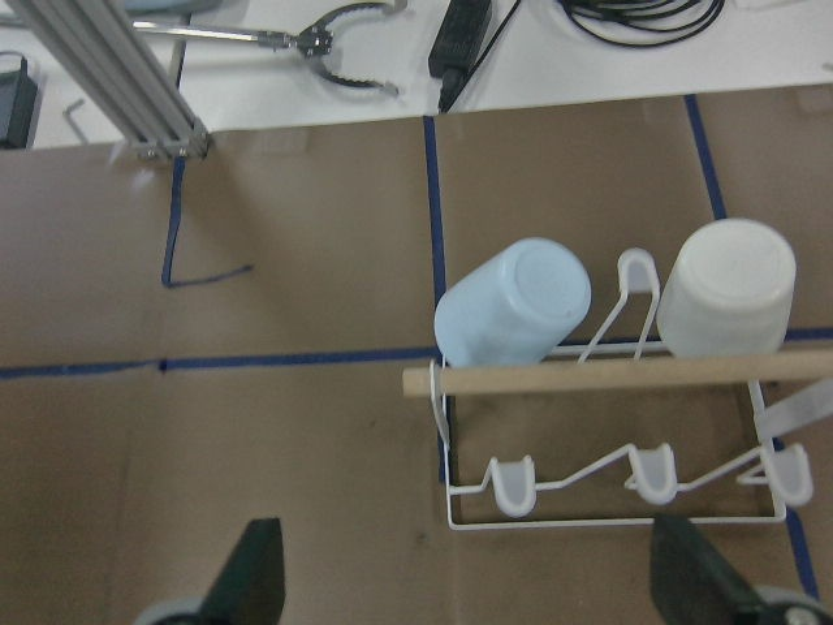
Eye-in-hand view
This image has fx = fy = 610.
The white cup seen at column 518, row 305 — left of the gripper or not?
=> No.
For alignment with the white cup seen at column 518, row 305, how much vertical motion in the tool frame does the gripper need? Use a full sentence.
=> In tool coordinates, the vertical delta from the gripper's pointing axis to the white cup seen at column 518, row 305 is 0.043m up.
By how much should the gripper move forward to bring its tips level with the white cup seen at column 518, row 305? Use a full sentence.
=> The approach-axis offset between the TCP and the white cup seen at column 518, row 305 is 0.174m.
